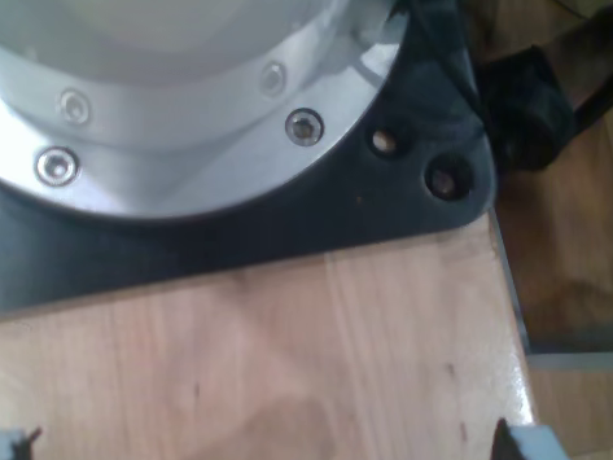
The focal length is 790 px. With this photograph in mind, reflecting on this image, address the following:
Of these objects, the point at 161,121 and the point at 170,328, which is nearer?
the point at 161,121

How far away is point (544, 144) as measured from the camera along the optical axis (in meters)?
0.203

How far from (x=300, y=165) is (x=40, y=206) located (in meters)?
0.060

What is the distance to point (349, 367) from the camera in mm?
189

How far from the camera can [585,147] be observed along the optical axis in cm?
111.4

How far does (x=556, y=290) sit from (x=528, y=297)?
1.60 inches

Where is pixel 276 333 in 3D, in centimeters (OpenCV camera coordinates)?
(-0.7, 2.5, 18.7)

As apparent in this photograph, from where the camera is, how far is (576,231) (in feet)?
3.586

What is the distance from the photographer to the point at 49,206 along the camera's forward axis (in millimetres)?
174

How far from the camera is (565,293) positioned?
107.7 centimetres

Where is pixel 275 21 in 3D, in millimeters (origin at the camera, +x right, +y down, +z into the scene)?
(-5, -37, 139)

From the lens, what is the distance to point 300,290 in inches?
7.46

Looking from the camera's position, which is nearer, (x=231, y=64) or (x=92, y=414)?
(x=231, y=64)

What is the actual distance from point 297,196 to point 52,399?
0.073 m

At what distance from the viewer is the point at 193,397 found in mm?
181

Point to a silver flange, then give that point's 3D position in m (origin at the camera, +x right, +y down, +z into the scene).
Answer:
(127,112), at (-0.035, -0.023, 0.156)

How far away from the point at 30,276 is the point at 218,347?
0.045 meters

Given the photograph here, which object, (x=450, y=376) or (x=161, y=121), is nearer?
(x=161, y=121)
